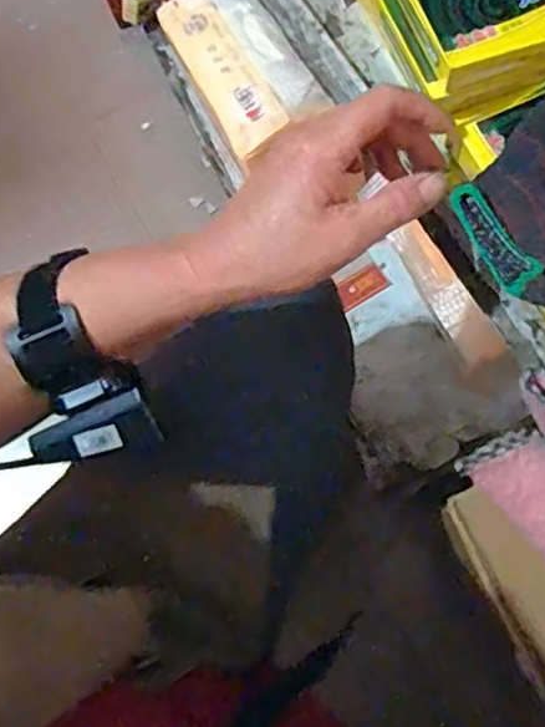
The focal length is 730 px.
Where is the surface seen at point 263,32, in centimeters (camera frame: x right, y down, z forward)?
(-0.9, -30.0, 63.5)

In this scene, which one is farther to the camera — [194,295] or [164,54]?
[164,54]

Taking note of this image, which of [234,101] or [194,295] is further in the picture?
[234,101]

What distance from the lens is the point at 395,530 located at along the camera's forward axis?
60.6cm

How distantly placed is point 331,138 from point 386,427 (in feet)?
1.455

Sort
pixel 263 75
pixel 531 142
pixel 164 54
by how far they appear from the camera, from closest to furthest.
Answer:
pixel 531 142
pixel 263 75
pixel 164 54

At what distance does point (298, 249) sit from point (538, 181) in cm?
13.1

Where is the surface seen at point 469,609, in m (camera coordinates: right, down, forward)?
(0.145, 0.173, 0.550)

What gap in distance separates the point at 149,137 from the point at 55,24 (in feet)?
0.780

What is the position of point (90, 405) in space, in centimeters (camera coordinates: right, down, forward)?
(-8.8, 1.8, 38.8)

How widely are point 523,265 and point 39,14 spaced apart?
92.8 centimetres

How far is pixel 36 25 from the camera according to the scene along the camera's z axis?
102.4cm

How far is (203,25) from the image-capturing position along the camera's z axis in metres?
0.652

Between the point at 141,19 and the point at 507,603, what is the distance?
2.682 ft

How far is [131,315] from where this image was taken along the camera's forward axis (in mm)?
369

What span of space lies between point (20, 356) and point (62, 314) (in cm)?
2.9

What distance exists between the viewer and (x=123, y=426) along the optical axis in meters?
0.385

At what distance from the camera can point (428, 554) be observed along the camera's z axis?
1.912 feet

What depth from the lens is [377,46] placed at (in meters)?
0.468

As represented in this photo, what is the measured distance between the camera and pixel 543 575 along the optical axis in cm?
60.3

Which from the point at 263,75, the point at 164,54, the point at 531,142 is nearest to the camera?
the point at 531,142

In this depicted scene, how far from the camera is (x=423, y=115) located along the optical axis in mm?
353

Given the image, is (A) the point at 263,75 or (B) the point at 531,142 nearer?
(B) the point at 531,142
